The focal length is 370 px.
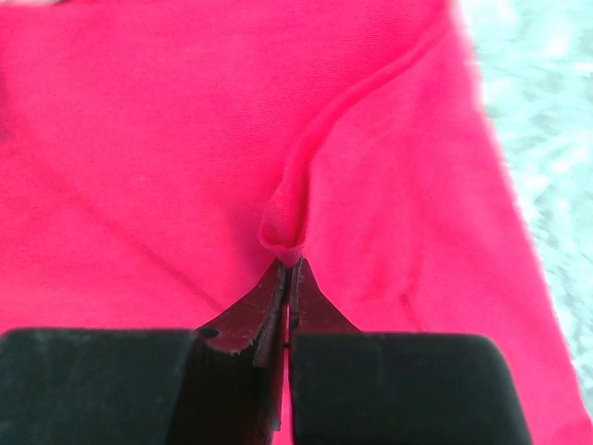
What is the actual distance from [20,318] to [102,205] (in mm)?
60

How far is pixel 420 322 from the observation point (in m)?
0.224

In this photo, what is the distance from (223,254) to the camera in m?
0.173

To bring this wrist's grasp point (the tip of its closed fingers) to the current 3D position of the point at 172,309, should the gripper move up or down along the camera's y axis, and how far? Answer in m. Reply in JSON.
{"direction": "down", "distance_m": 0.024}

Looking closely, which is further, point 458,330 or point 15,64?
point 458,330

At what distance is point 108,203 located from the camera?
15.3cm

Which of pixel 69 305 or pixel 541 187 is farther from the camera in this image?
pixel 541 187

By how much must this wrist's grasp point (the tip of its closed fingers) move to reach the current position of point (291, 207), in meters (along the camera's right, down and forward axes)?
(-0.001, -0.025, 0.029)

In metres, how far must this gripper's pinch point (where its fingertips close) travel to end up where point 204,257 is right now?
0.046

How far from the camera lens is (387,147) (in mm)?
189

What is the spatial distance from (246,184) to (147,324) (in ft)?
0.268

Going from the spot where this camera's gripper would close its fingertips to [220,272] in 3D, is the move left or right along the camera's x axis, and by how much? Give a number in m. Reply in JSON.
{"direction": "left", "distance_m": 0.035}

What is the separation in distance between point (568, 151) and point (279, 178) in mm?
197

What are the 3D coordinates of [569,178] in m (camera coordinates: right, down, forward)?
(0.179, -0.028, 0.244)

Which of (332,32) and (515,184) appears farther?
(515,184)

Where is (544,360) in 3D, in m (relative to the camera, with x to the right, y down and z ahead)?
(0.183, 0.106, 0.274)

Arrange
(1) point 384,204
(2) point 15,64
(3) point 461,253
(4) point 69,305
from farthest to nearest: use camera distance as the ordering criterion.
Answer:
(3) point 461,253 > (1) point 384,204 > (4) point 69,305 > (2) point 15,64

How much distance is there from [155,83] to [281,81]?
0.053 metres

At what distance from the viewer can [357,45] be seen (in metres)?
0.170

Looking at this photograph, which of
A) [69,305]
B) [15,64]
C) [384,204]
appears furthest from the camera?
[384,204]

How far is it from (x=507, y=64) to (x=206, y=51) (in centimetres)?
16.3

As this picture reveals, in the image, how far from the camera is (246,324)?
0.263 feet

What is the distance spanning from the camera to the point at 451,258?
0.720ft

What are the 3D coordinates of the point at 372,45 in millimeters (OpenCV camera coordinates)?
(32, -83, 172)

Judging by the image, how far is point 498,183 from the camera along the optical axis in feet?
0.705

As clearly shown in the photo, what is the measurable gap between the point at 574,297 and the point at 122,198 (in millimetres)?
326

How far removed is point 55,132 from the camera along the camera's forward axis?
0.141 metres
